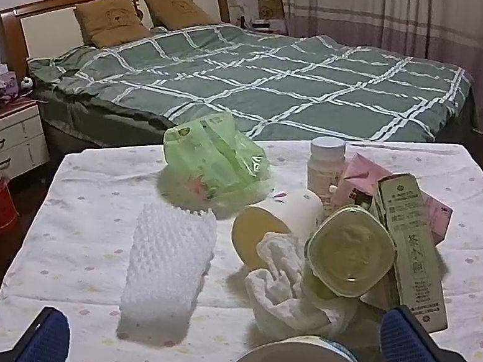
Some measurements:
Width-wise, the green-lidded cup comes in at 5 centimeters.
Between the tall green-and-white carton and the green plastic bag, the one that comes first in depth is the tall green-and-white carton.
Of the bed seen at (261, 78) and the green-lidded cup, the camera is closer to the green-lidded cup.
